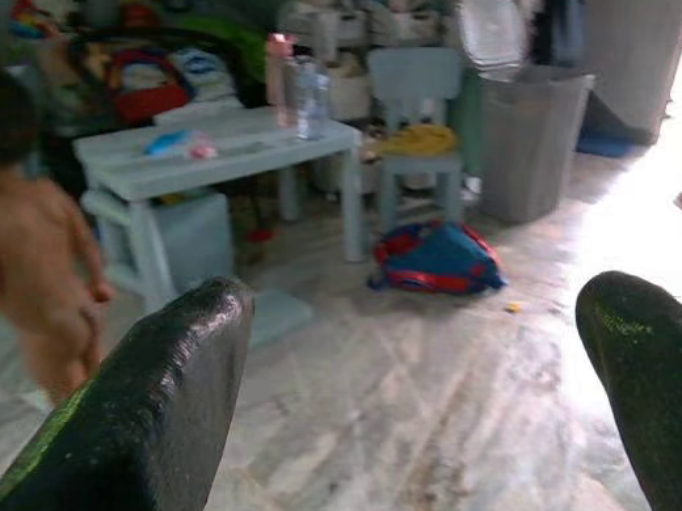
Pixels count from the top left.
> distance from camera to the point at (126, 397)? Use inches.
2.5 inches, roughly.
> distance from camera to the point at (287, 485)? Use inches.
40.6 inches, roughly.
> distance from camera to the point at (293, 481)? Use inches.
40.8 inches, roughly.
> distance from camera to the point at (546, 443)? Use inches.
42.9 inches, roughly.
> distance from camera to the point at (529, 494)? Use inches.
38.9 inches, roughly.
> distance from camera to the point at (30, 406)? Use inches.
49.3 inches, roughly.
